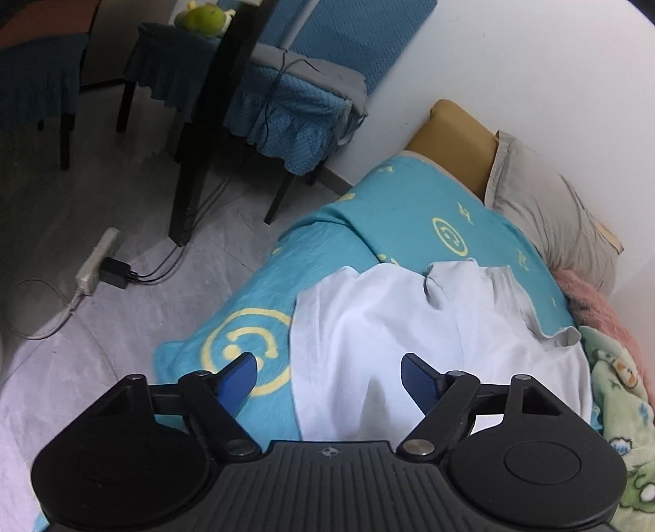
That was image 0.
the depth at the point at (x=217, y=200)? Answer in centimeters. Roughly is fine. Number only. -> 82
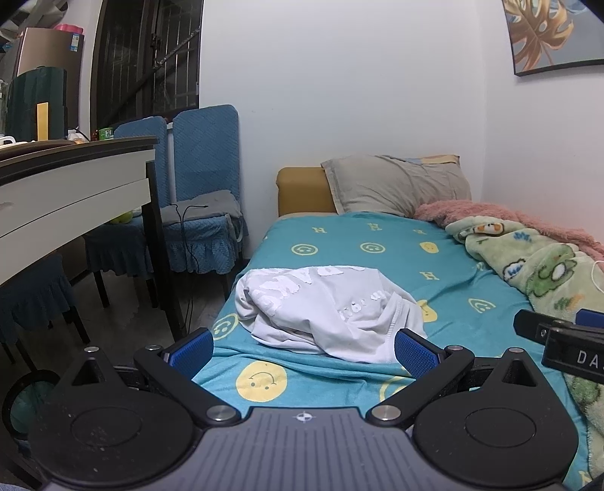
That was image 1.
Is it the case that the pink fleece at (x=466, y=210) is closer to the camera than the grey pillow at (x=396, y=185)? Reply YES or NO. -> YES
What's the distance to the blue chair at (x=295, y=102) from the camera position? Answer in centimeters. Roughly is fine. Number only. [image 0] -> 62
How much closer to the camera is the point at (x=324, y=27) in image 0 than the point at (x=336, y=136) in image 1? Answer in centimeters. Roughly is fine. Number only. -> 49
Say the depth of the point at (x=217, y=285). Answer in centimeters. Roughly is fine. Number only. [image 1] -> 136
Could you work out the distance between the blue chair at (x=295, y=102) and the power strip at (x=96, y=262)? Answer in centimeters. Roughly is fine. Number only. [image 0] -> 56
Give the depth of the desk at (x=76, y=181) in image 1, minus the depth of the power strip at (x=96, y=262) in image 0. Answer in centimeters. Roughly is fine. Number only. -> -6
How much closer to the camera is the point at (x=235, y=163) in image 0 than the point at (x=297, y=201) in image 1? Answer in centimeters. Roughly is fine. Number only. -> 30
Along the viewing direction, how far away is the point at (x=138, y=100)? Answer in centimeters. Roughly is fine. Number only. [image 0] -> 93
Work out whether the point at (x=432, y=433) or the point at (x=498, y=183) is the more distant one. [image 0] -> point at (x=498, y=183)
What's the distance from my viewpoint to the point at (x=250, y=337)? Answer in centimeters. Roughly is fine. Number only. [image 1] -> 44
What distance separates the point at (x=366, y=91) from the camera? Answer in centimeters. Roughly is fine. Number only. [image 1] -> 115
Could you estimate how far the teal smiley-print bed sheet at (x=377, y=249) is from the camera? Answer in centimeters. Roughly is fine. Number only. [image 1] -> 81
